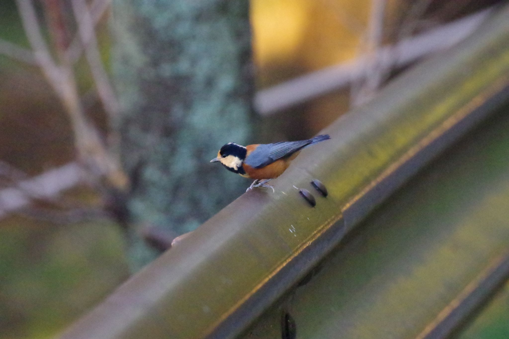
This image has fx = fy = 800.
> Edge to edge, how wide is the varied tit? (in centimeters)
Probably around 5.0cm.
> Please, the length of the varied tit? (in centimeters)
About 12.8cm, I think.
